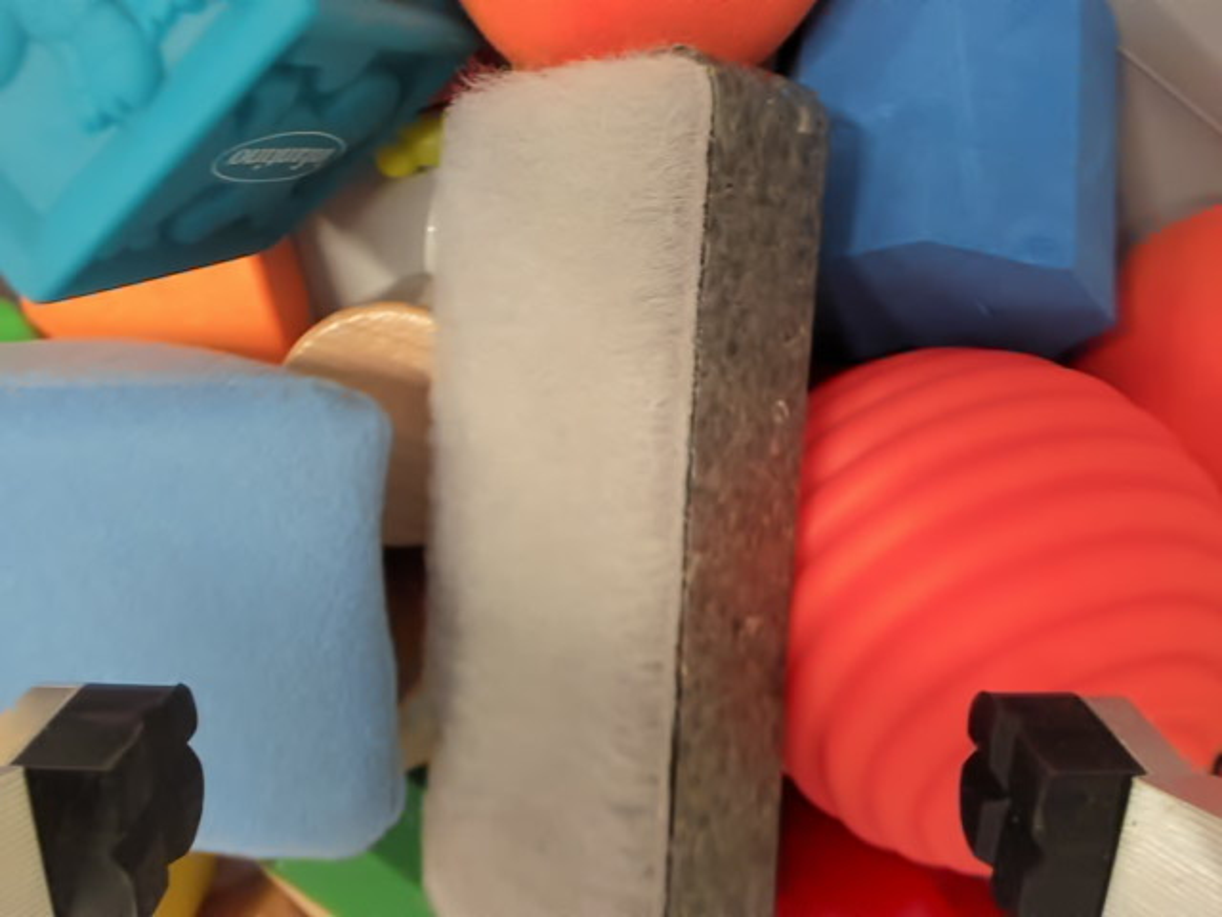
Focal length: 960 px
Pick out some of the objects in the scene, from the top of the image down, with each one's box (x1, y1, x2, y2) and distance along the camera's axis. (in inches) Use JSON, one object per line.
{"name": "blue block", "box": [792, 0, 1119, 359], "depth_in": 5.1}
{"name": "blue block", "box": [0, 0, 477, 300], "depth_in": 4.5}
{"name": "gray felt eraser", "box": [426, 52, 827, 917], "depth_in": 4.6}
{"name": "yellow toy", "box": [376, 113, 443, 178], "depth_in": 6.7}
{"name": "orange ball", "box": [1077, 206, 1222, 485], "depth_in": 6.3}
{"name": "orange block", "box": [23, 241, 311, 363], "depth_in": 6.9}
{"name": "round wooden object", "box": [286, 304, 433, 546], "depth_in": 6.3}
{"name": "blue block", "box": [0, 342, 403, 858], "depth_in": 5.3}
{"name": "orange ball", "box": [787, 350, 1222, 873], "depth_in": 5.0}
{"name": "round wooden object", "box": [384, 550, 437, 772], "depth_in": 6.6}

